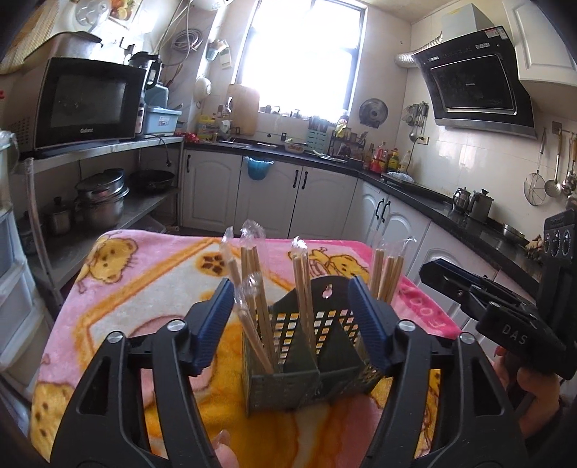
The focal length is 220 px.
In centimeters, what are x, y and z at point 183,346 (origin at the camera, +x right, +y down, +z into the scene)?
(-3.8, 4.2, 6.6)

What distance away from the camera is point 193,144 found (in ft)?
4.36

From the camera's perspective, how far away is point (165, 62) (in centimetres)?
112.7

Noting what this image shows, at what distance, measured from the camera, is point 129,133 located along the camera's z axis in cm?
55.4

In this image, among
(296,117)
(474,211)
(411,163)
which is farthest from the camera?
(296,117)

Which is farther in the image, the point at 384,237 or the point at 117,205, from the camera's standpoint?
the point at 384,237

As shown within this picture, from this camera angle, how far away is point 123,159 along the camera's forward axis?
3.680 feet

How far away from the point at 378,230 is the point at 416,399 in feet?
4.07

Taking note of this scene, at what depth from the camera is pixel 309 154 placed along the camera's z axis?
173.6 centimetres

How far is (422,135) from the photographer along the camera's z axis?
1.52m

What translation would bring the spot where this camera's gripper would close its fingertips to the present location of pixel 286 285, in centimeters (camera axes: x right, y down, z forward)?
(-0.3, 7.9, 31.3)

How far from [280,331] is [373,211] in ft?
3.88

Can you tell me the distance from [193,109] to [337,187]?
1315mm

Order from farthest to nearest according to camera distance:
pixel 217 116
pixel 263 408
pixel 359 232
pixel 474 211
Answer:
pixel 217 116 > pixel 359 232 > pixel 474 211 > pixel 263 408

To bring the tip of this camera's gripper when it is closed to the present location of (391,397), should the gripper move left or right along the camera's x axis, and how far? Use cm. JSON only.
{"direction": "right", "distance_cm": 3.2}

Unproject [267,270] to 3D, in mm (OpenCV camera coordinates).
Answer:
(-44, 89, 481)

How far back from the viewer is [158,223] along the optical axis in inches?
44.72

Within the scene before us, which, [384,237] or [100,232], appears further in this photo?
[384,237]

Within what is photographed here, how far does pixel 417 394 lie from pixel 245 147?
61.46 inches

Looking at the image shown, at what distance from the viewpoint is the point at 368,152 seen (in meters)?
1.86

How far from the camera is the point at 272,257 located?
1.759ft

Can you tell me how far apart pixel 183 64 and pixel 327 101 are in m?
1.36

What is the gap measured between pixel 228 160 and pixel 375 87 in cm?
158.9

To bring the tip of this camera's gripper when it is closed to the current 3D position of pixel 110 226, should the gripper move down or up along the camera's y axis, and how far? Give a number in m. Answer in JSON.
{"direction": "up", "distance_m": 0.046}

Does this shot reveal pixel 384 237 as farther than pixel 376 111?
No

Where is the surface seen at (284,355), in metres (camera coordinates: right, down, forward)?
(-0.004, 0.157, 0.246)

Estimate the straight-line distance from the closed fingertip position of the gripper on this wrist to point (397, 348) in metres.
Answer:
0.08
